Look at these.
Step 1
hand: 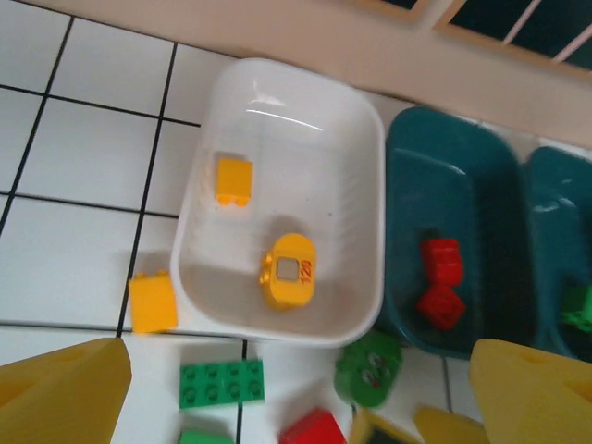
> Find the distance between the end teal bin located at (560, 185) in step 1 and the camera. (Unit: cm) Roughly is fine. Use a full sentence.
Looking through the camera, the end teal bin located at (560, 185) in step 1 is about 47 centimetres away.
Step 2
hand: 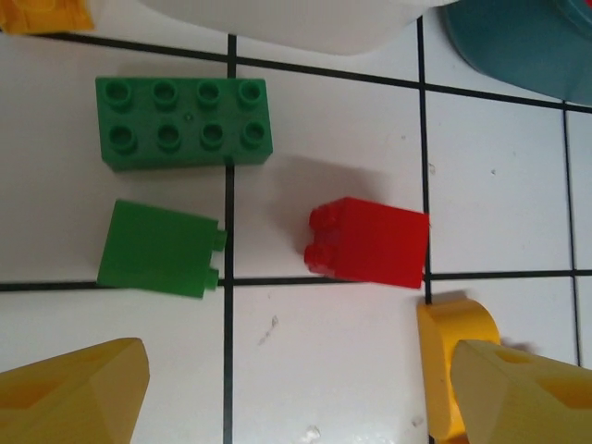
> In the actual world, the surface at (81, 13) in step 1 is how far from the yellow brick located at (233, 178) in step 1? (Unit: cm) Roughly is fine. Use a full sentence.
The yellow brick located at (233, 178) in step 1 lies at a distance from the surface at (81, 13) in step 1 of about 23 centimetres.
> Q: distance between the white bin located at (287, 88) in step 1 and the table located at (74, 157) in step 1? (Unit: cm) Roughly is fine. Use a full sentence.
The table located at (74, 157) in step 1 lies at a distance from the white bin located at (287, 88) in step 1 of about 20 centimetres.
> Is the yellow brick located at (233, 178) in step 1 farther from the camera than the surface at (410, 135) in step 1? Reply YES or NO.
NO
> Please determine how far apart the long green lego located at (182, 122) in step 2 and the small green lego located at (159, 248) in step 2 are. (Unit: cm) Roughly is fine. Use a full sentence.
Taking depth into account, the long green lego located at (182, 122) in step 2 and the small green lego located at (159, 248) in step 2 are 5 centimetres apart.
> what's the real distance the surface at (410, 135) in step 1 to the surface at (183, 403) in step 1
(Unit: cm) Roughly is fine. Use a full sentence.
Measured point to point, the surface at (410, 135) in step 1 and the surface at (183, 403) in step 1 are 34 centimetres apart.
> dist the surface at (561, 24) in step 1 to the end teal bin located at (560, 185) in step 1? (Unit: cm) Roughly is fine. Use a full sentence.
In the real scene, the surface at (561, 24) in step 1 and the end teal bin located at (560, 185) in step 1 are separated by 20 centimetres, point to point.
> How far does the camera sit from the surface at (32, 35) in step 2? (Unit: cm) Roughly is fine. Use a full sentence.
Judging by eye, the surface at (32, 35) in step 2 is 14 centimetres from the camera.
